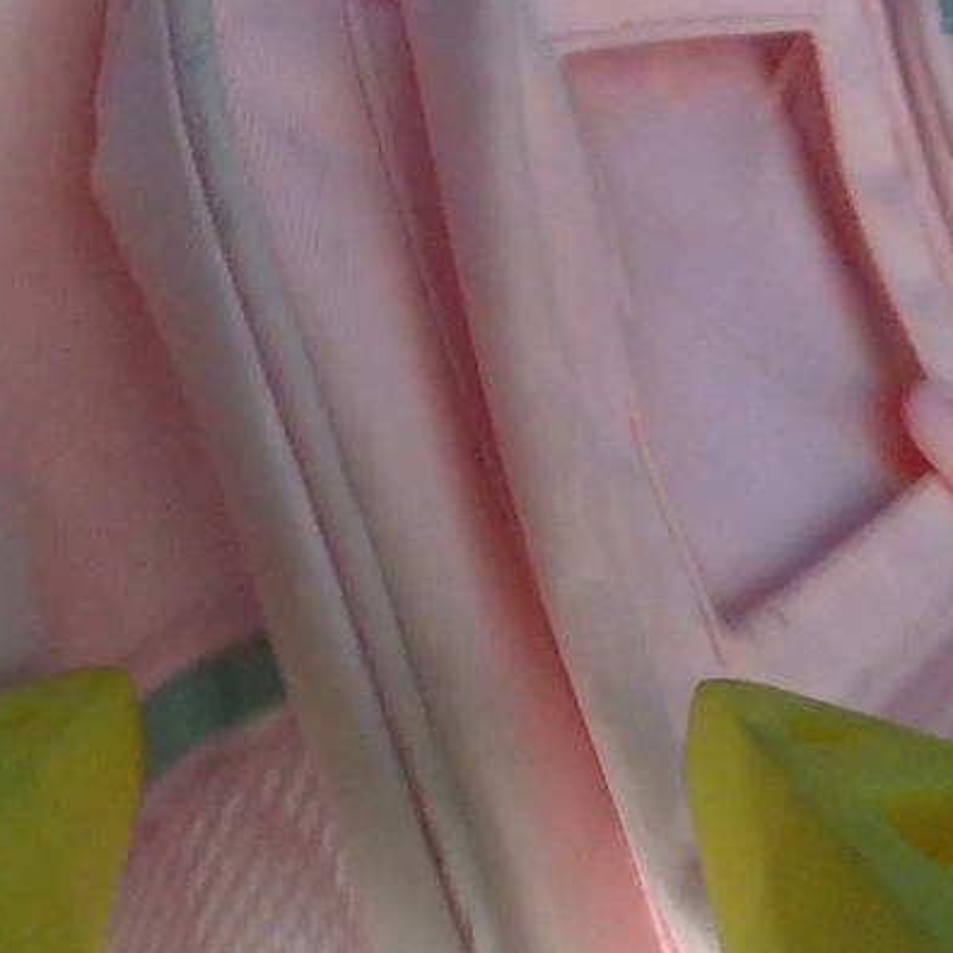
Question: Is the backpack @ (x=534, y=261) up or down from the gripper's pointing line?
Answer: up

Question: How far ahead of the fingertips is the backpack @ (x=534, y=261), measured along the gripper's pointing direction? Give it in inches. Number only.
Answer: 1.1

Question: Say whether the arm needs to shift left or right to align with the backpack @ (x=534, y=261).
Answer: right

